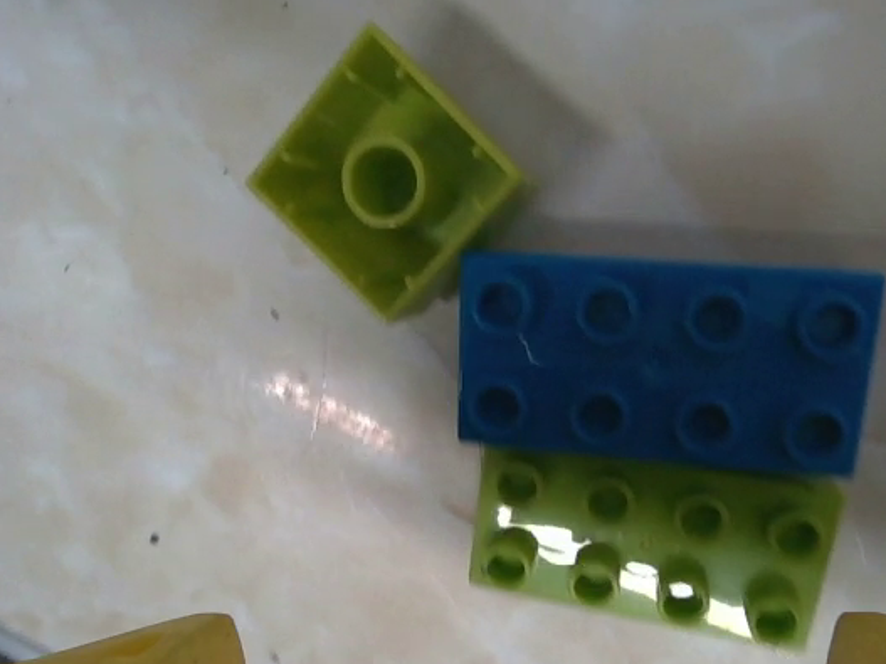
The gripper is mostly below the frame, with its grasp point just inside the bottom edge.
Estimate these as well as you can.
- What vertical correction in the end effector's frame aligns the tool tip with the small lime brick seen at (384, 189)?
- up 56 mm
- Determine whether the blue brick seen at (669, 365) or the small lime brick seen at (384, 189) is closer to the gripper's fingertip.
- the blue brick
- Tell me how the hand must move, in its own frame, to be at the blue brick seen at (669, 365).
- right 21 mm, then up 33 mm, then forward 24 mm
